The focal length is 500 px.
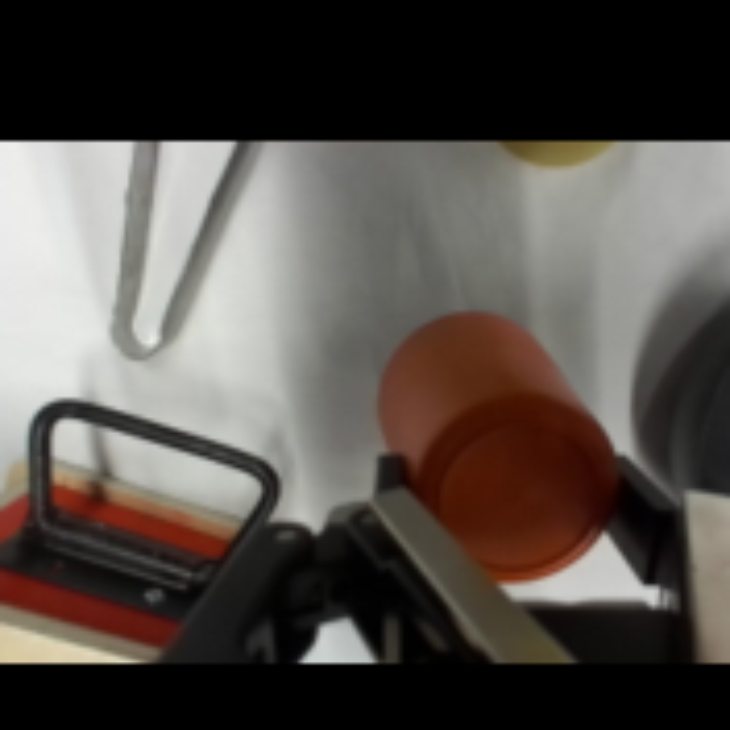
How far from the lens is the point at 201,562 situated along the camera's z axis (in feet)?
0.742

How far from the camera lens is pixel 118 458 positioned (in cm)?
26.8

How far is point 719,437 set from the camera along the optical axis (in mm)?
253

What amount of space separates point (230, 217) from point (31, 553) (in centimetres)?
16.7

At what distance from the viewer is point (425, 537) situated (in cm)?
9.5

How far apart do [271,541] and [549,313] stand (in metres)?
0.195

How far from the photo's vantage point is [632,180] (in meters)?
0.237

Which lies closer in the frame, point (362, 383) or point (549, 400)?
point (549, 400)

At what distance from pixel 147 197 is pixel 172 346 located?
0.068 meters

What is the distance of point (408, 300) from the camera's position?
25.0 cm

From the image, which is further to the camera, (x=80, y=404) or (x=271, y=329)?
(x=271, y=329)

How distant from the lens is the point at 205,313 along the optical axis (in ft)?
0.831

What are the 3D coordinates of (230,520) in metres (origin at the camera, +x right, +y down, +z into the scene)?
(-0.072, 0.084, 0.270)

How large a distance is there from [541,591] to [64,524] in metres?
0.247

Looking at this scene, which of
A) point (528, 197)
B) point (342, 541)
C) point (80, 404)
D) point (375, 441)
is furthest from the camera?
point (375, 441)

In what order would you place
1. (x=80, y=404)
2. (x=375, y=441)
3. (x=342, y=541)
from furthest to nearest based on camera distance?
(x=375, y=441)
(x=80, y=404)
(x=342, y=541)

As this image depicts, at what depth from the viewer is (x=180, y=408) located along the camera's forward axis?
262mm

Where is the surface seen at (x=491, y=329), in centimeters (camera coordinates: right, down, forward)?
(4.1, -1.1, 16.1)

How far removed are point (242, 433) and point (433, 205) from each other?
0.485 ft

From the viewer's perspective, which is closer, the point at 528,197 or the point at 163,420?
the point at 528,197

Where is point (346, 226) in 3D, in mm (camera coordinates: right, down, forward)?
(-8, -65, 244)

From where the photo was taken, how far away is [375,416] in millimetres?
260

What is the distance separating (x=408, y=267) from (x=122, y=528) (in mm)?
186
